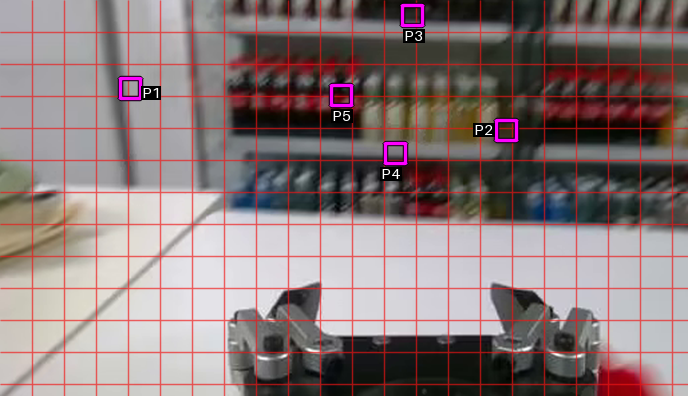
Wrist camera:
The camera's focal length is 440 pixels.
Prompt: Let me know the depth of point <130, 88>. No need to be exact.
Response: 206 centimeters

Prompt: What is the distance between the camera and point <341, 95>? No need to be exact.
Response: 137 centimeters

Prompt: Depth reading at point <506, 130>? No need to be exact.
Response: 130 centimeters

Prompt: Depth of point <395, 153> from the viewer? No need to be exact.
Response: 138 centimeters

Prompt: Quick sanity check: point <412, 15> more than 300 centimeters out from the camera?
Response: no

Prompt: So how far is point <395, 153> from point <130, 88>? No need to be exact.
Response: 136 centimeters

